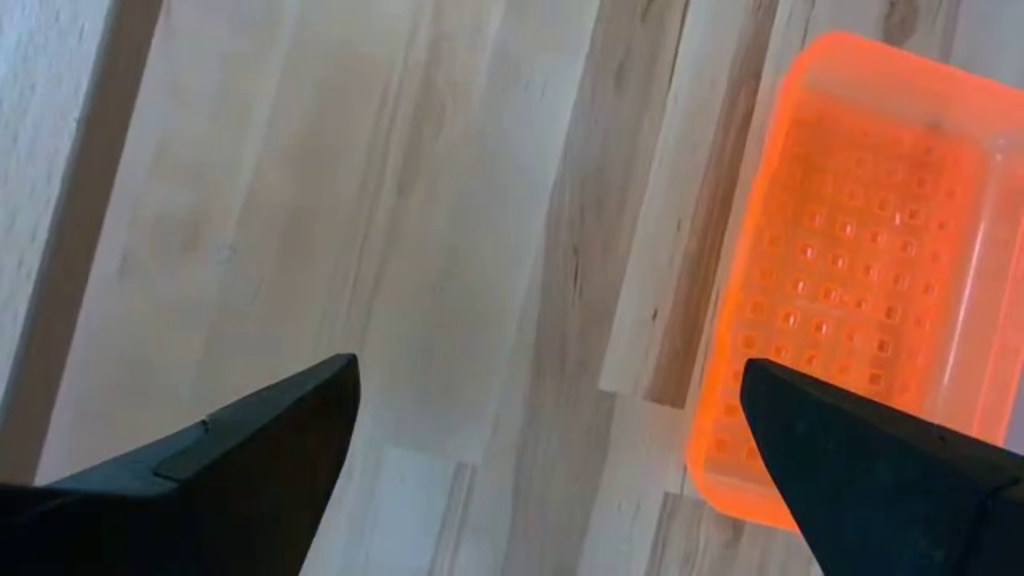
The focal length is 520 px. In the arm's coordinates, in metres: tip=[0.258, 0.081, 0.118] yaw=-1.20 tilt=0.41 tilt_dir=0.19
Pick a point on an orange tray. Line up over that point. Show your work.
Orange tray: at (872, 296)
Spot straight below the gripper: (517, 351)
Error right in the image ≈ 0.177 m
Error up in the image ≈ 0.025 m
Image right, in the arm's axes = (cos(yaw), sin(yaw)) = (cos(-1.20), sin(-1.20)) = (0.362, -0.932)
Image up, in the arm's axes = (-sin(yaw), cos(yaw)) = (0.932, 0.362)
Move = error right × image right + error up × image up = 0.177 × (0.362, -0.932) + 0.025 × (0.932, 0.362) = (0.087, -0.156) m
New position = tip + move = (0.258, 0.081) + (0.087, -0.156) = (0.345, -0.075) m
Distance to move = √(0.087² + (-0.156)²) = 0.179 m
Lined up to begin with (within 0.02 m)? 0.179 ≥ 0.02, so no
